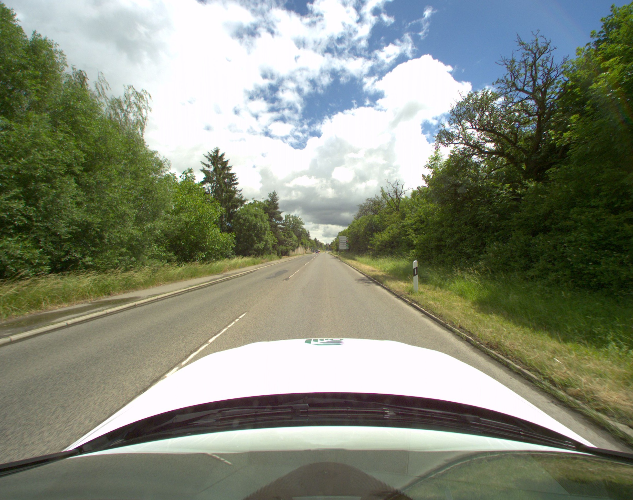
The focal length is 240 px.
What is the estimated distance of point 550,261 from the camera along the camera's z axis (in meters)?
7.24

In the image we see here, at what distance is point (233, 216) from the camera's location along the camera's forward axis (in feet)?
107

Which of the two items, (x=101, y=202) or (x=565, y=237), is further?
(x=101, y=202)

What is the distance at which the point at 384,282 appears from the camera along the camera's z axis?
32.3 feet

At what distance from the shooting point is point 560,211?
22.8 feet

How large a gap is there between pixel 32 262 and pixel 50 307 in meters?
1.77

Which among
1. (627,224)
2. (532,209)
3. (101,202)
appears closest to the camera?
(627,224)

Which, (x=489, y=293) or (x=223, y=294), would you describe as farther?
(x=223, y=294)

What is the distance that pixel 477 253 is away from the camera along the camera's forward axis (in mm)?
10854

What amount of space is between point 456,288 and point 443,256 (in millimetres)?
4418

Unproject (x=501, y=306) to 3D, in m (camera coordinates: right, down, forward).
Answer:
(4.50, 1.42, 5.90)

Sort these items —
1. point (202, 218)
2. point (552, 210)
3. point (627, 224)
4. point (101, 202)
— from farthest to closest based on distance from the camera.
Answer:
point (202, 218) → point (101, 202) → point (552, 210) → point (627, 224)

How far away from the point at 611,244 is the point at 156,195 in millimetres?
16614

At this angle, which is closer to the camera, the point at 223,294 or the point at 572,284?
the point at 572,284

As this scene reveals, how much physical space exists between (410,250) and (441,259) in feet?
22.2

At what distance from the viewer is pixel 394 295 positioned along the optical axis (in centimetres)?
793

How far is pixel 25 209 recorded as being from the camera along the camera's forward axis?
6.95 m

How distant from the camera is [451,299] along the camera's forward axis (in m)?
6.64

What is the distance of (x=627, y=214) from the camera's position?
19.3 ft

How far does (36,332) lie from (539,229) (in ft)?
49.6

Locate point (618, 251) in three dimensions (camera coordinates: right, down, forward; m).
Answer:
(6.71, 0.07, 5.34)

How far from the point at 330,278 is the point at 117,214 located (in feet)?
32.3

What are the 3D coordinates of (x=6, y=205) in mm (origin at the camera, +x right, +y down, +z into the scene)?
(-9079, -1235, 6835)
